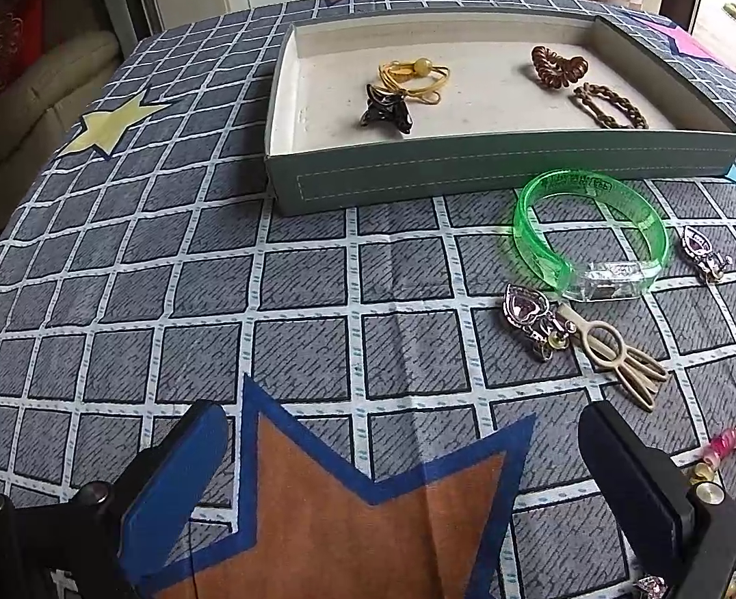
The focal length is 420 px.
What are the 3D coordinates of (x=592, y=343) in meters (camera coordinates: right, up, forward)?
(0.085, -0.018, 0.145)

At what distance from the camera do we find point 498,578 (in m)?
0.106

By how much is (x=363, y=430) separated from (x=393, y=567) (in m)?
0.048

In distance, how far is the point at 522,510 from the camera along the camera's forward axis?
0.384ft

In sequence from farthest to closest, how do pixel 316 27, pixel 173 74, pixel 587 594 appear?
1. pixel 173 74
2. pixel 316 27
3. pixel 587 594

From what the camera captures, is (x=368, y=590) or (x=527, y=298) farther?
(x=527, y=298)

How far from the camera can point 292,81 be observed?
0.911 ft

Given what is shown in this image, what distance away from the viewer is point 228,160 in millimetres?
237

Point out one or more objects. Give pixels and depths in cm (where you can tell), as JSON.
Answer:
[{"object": "brown coil tie", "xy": [559, 64]}, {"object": "green bangle", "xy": [590, 231]}, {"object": "heart charm", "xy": [529, 313], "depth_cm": 15.5}, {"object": "green-walled tray", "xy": [501, 170], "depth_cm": 19.1}, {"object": "beige clip", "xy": [611, 354], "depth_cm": 14.1}, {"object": "yellow hair tie", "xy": [416, 77]}]

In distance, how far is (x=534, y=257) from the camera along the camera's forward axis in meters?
0.166

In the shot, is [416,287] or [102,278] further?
[102,278]

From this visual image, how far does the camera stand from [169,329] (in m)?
0.169

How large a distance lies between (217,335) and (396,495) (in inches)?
3.65

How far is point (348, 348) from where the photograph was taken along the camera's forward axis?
0.518 ft

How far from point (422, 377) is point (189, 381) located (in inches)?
3.57

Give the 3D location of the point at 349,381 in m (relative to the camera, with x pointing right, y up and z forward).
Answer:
(-0.007, -0.030, 0.151)

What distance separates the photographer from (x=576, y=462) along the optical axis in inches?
4.85

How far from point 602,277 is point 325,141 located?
6.61 inches
